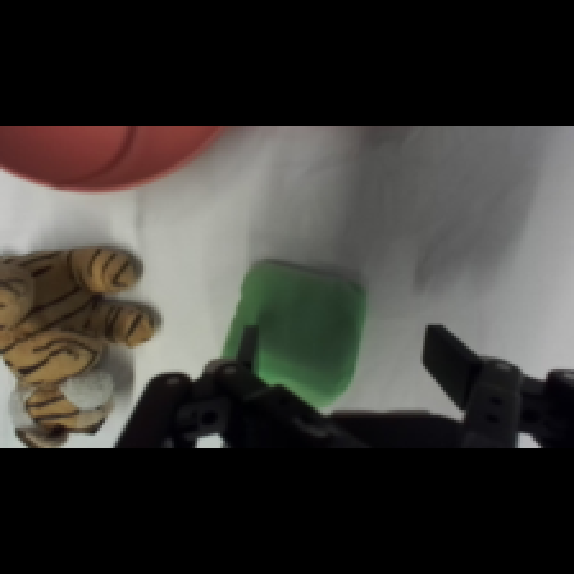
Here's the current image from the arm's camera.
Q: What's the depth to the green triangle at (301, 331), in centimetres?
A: 17.2 cm
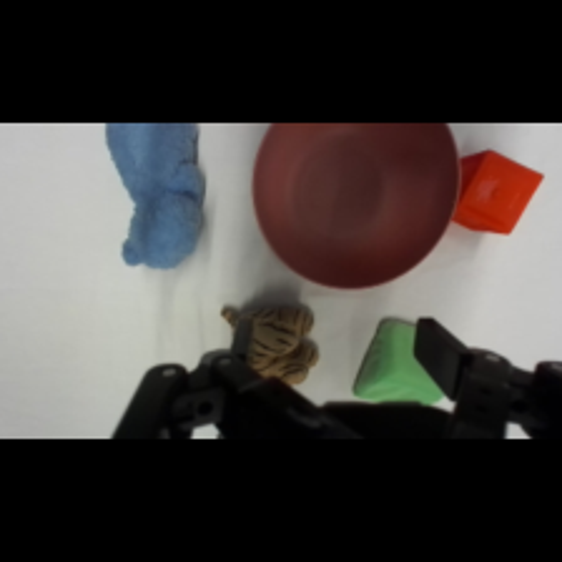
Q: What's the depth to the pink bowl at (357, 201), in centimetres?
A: 31.5 cm
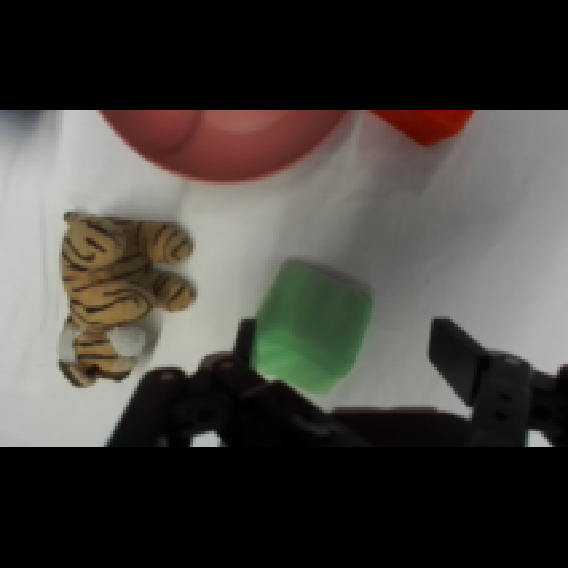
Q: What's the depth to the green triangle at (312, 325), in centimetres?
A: 22.6 cm
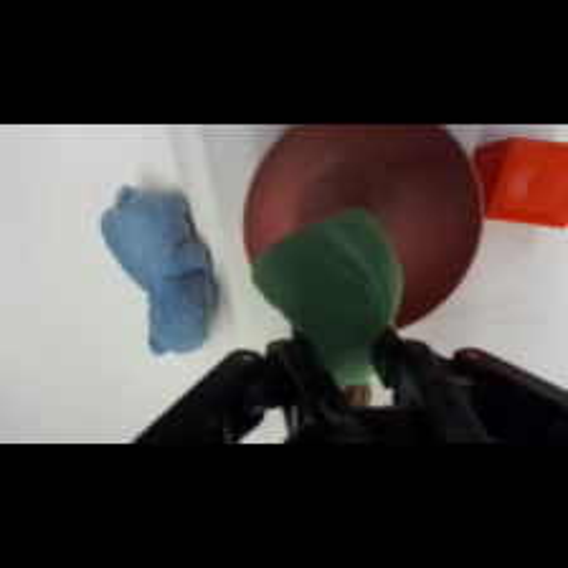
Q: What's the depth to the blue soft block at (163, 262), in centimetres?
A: 27.3 cm
